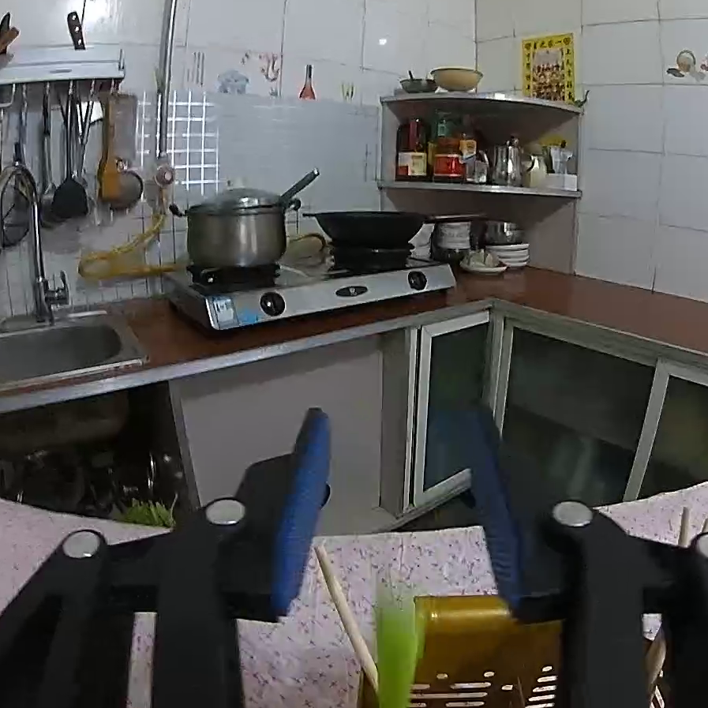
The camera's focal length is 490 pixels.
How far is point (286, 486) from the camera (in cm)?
8.7
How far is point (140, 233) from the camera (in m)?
1.223
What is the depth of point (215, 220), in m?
1.026
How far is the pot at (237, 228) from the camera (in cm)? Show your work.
Physical size ≈ 18.4 cm
Edge pixels: (247, 188), (266, 265)
Apparent size = sqrt((266 - 247)^2 + (265 - 188)^2) = 79 px
Distance from the camera = focal length * physical size / apparent size = 490 * 18.4 / 79 = 114.1 cm
